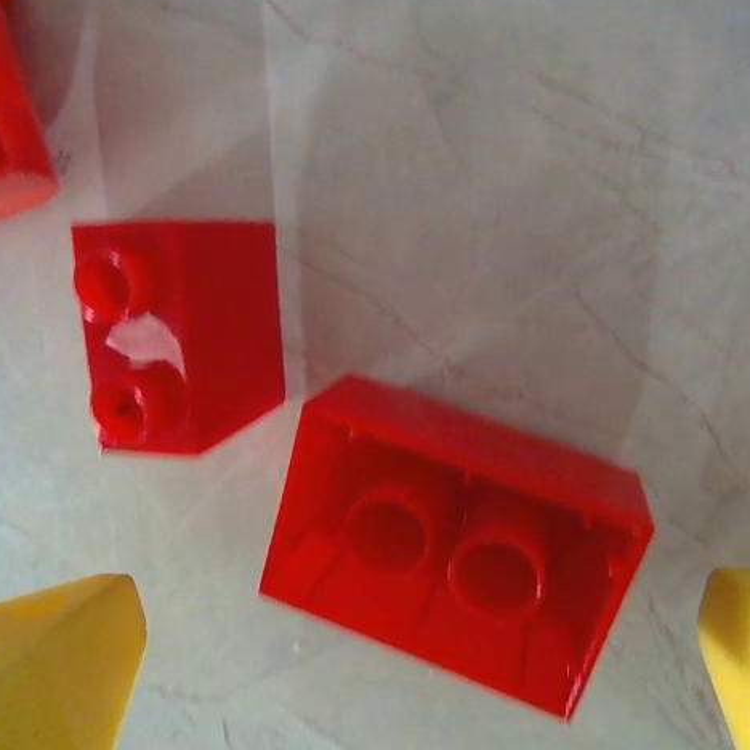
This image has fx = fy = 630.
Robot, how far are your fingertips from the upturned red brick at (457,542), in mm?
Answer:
About 13 mm straight-line.
